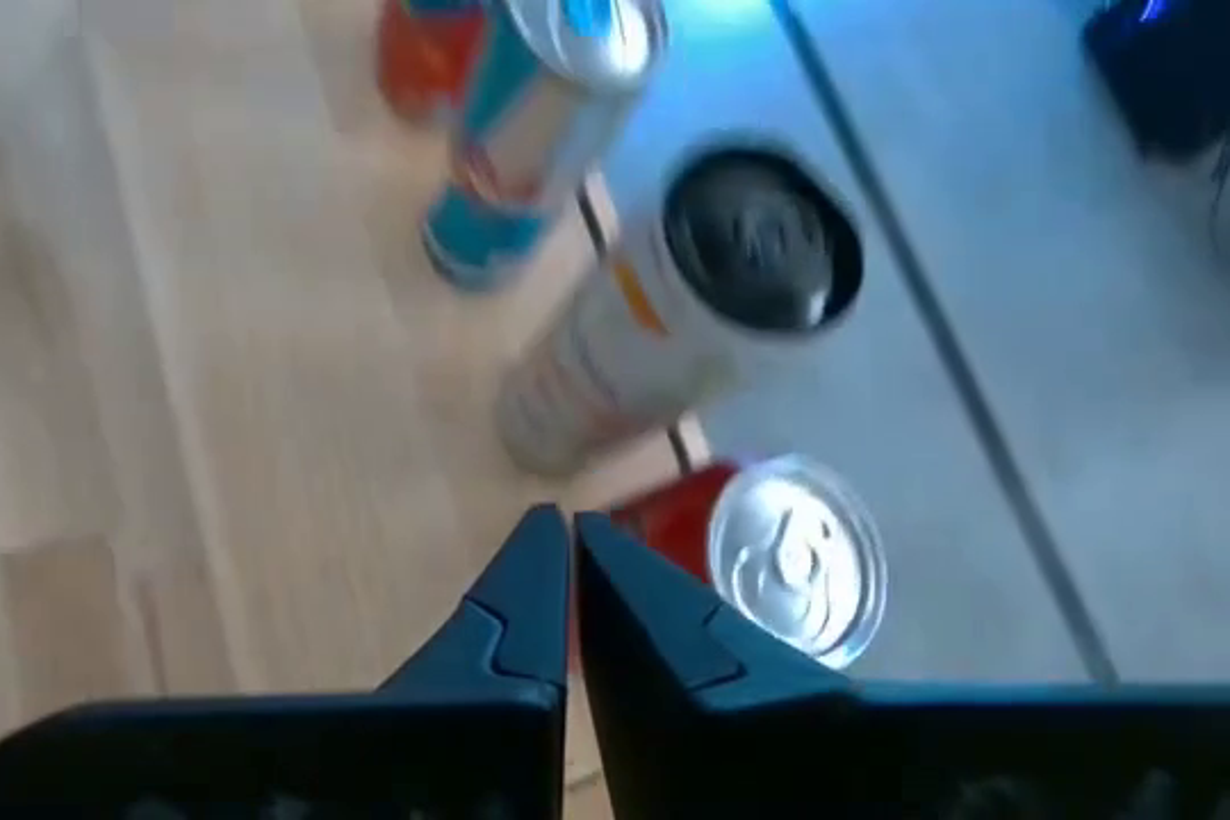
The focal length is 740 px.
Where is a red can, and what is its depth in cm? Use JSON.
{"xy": [786, 559], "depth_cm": 18.9}
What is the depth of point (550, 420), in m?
0.259
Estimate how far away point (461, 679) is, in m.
0.059
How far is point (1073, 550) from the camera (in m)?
1.561
